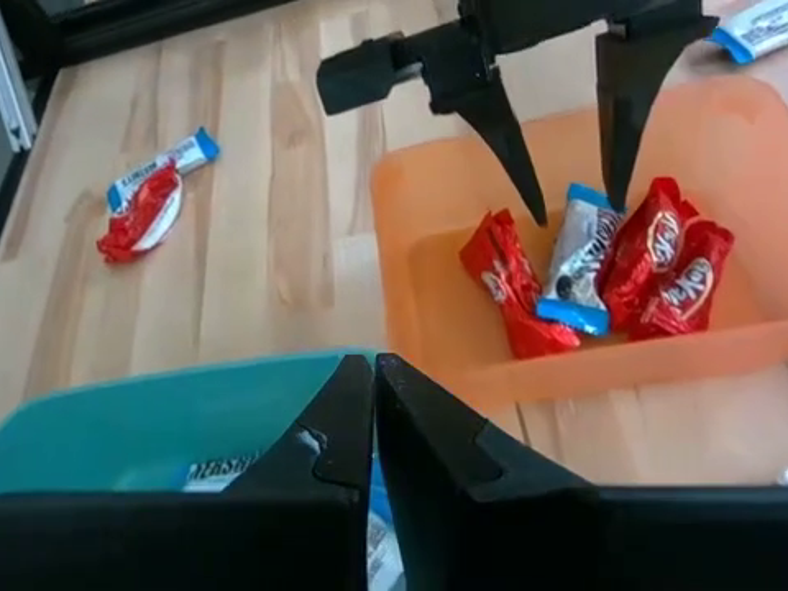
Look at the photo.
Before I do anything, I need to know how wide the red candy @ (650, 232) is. Approximately 29 millimetres.
